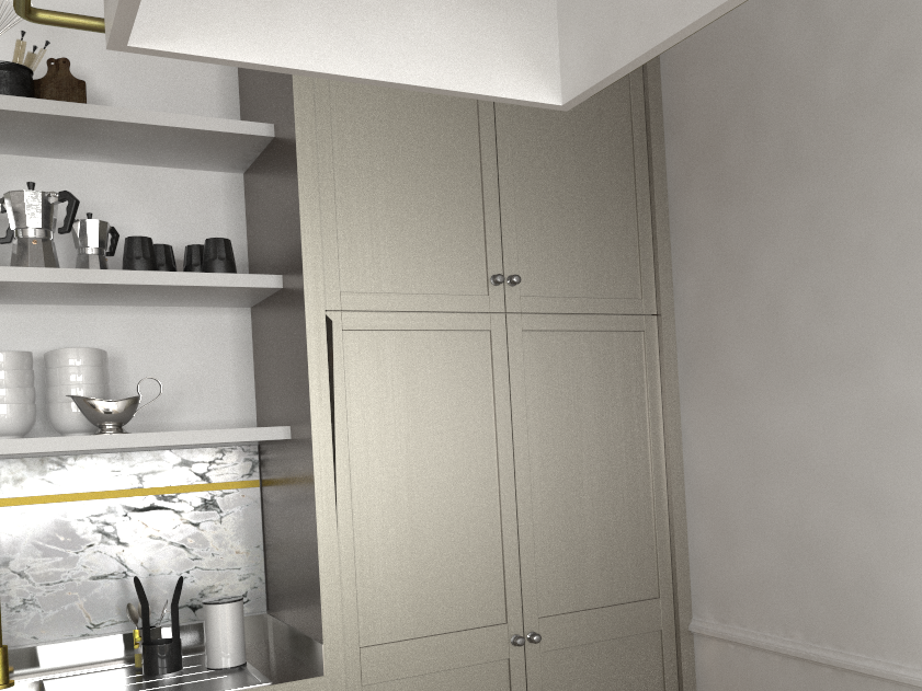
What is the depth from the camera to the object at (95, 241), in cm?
234.6
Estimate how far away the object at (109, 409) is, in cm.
228.1
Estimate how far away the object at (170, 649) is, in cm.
235.4
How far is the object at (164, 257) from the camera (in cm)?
240.8
